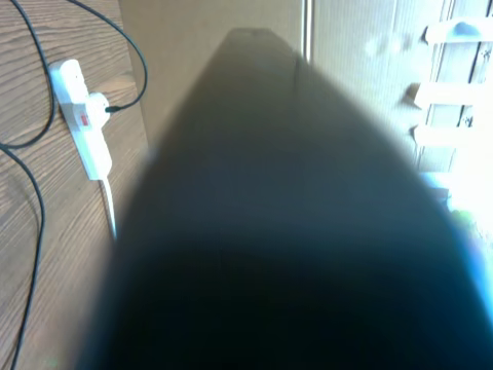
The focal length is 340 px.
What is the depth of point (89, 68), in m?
0.619
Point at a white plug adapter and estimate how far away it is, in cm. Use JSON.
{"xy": [83, 106], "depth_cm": 51.3}
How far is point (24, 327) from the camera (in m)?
0.421
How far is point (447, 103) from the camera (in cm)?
83.4
